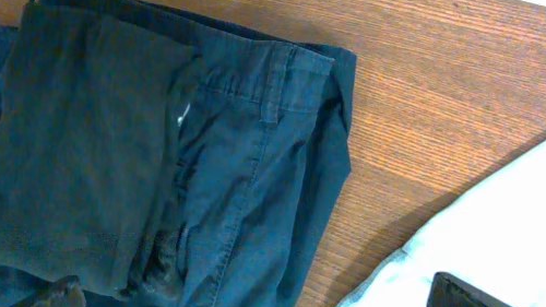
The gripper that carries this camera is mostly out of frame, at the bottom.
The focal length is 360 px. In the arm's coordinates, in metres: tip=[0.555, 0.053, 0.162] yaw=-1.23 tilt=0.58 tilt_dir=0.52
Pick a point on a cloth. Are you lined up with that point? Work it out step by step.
Cloth: at (517, 238)
Going straight down, the gripper lands at: (282, 246)
Error right in the image ~ 0.156 m
Error up in the image ~ 0.004 m
Image right, in the arm's axes = (cos(yaw), sin(yaw)) = (cos(-1.23), sin(-1.23)) = (0.334, -0.942)
Image up, in the arm's axes = (-sin(yaw), cos(yaw)) = (0.942, 0.334)
Move = error right * image right + error up * image up = 0.156 * (0.334, -0.942) + 0.004 * (0.942, 0.334) = (0.056, -0.146) m
Goal = tip + move = (0.555, 0.053) + (0.056, -0.146) = (0.611, -0.093) m
Distance to move = sqrt(0.056**2 + (-0.146)**2) = 0.156 m
Lined up (within 0.02 m)? 0.156 >= 0.02, so no
